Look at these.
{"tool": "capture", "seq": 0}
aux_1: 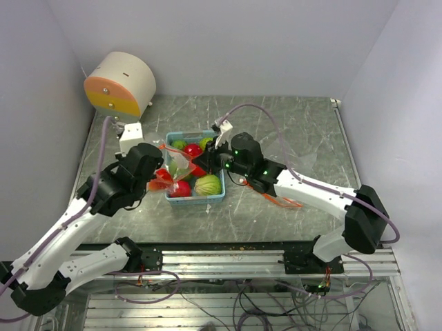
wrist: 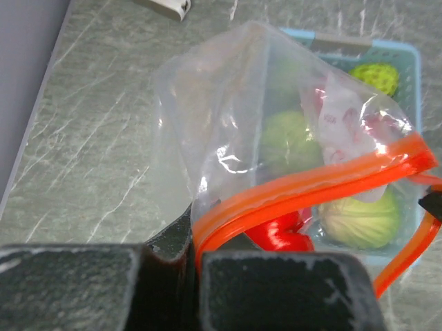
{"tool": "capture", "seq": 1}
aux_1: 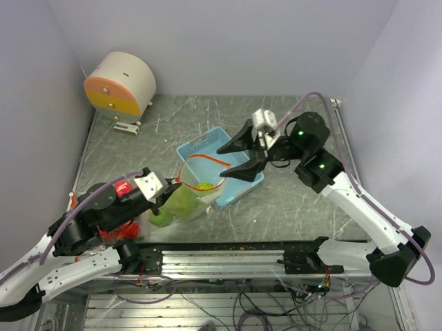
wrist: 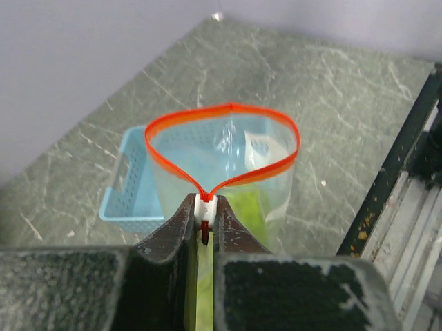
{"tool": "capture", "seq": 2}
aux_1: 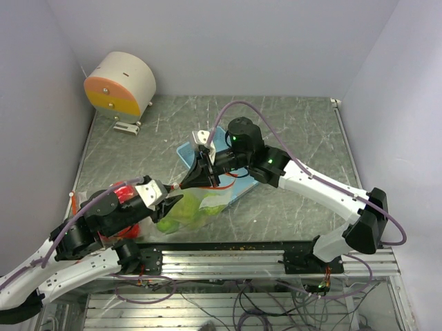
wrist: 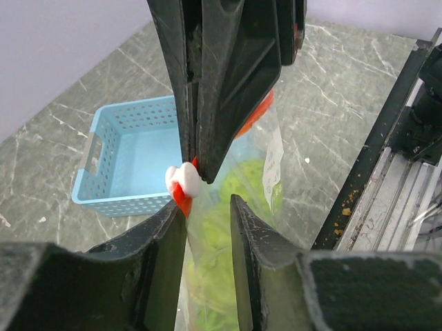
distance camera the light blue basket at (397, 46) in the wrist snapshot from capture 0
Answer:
Roughly 364 mm.
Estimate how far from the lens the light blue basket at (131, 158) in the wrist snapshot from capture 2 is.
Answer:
Roughly 545 mm.
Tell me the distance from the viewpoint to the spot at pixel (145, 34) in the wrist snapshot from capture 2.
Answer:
Roughly 796 mm.
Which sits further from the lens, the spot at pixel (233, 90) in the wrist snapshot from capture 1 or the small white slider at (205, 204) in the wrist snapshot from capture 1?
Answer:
The spot at pixel (233, 90) in the wrist snapshot from capture 1.
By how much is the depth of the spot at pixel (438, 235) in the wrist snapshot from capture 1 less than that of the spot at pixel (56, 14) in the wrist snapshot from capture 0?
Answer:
63 mm.
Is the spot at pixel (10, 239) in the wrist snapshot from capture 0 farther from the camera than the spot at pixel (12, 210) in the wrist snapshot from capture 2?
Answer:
Nope.
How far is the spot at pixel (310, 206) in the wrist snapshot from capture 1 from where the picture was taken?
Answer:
Roughly 477 mm.
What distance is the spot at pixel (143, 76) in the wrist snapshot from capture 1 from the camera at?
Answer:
Roughly 809 mm.
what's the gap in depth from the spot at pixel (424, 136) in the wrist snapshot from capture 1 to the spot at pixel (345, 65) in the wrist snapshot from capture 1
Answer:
Roughly 161 mm.
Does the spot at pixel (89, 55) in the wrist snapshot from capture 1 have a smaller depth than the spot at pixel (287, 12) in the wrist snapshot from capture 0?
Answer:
Nope.
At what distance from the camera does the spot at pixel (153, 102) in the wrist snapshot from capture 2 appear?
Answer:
Roughly 512 mm.
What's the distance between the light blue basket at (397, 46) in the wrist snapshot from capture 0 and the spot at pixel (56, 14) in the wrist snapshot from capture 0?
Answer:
Roughly 553 mm.
